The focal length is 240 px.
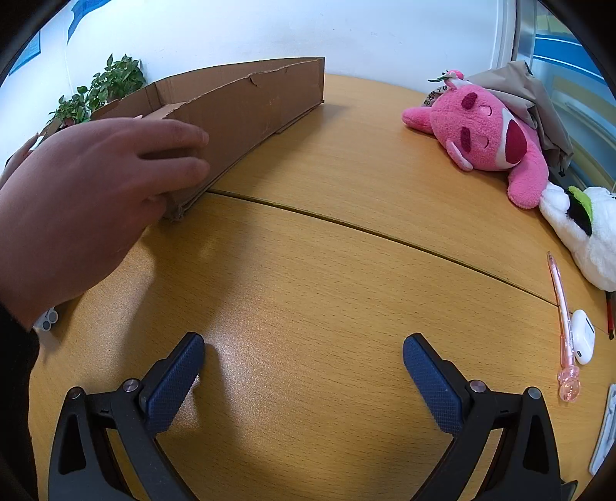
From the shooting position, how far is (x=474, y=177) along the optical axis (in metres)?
0.224

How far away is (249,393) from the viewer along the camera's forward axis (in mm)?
103

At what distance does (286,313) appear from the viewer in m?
0.128

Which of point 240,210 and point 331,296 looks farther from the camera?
point 240,210

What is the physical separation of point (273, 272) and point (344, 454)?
0.362 ft

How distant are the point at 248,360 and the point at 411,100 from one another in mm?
654

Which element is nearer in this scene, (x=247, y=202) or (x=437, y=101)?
(x=247, y=202)

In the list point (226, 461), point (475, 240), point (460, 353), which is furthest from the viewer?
point (475, 240)

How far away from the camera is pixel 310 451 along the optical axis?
85 mm

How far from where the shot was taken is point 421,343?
0.312ft

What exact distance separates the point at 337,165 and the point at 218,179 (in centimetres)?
11.6

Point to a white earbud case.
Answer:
(583,335)

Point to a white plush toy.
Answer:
[589,231]

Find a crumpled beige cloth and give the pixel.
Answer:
[535, 100]

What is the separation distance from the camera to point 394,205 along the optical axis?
0.183 meters

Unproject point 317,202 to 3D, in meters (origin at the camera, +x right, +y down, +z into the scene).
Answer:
(0.010, -0.050, 0.182)

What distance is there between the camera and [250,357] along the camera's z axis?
114 mm

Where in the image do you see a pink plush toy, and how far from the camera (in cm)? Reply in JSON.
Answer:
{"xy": [485, 135], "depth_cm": 17.8}

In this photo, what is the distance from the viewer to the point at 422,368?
87 millimetres

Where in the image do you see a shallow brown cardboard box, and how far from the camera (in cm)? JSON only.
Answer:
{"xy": [246, 104], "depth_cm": 18.1}

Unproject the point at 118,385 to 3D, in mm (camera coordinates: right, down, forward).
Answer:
(-113, 73, 96)

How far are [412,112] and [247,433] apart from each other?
1.379 ft

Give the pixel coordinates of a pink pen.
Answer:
(560, 308)
